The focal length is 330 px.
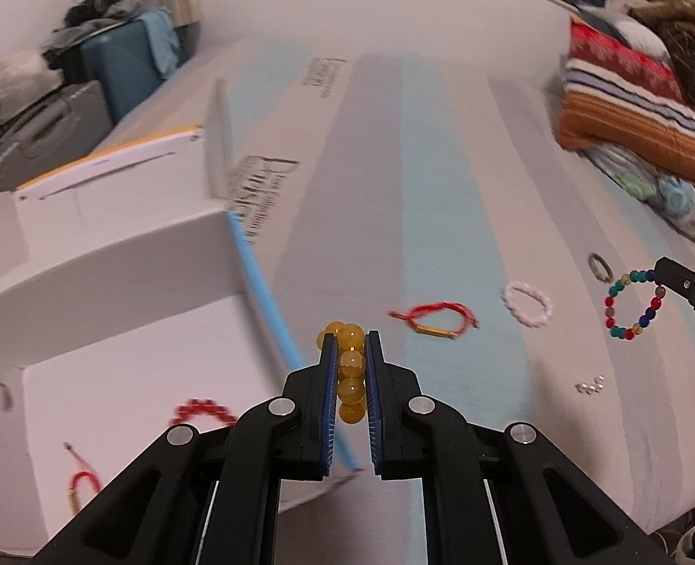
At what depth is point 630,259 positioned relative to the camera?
466 mm

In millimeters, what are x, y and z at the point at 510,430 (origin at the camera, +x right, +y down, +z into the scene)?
(38, 35, 65)

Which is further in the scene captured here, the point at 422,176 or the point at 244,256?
the point at 422,176

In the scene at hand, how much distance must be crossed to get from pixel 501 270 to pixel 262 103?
0.639 metres

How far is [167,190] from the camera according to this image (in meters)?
0.422

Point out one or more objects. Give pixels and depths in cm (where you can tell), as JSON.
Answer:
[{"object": "open white box", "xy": [139, 354], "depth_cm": 28.9}, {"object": "gold bar", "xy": [435, 332], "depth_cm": 33.7}, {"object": "yellow bead bracelet", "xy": [349, 376]}, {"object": "dark olive bracelet", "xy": [601, 265]}, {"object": "red bead bracelet", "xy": [203, 411]}, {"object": "red cord bracelet", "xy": [83, 483]}]

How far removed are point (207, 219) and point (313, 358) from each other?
0.164 metres

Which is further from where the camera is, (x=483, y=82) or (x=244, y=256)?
(x=483, y=82)

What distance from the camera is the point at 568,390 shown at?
0.304 m

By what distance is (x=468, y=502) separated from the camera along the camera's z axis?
0.154ft

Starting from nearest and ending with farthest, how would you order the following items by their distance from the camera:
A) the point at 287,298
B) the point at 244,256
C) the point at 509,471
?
the point at 509,471 → the point at 244,256 → the point at 287,298

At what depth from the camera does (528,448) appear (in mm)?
58

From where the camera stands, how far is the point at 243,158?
534 mm

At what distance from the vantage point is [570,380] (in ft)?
1.022

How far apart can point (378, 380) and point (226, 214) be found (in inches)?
8.89

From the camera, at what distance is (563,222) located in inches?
20.10

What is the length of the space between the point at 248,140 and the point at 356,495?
598 millimetres

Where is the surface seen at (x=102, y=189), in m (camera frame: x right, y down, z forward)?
(-0.363, -0.132, 0.370)
